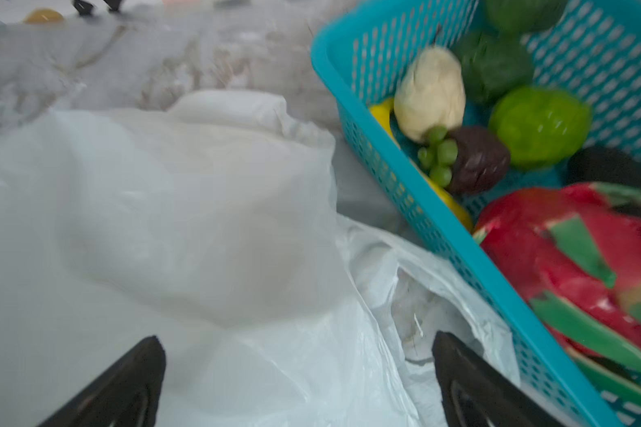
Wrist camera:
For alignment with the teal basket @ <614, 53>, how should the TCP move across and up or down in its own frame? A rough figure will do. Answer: right 28 cm / up 9 cm
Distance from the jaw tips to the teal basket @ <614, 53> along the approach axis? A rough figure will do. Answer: 20 cm
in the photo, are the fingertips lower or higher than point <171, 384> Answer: higher
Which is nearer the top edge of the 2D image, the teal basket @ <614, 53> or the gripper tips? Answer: the teal basket @ <614, 53>
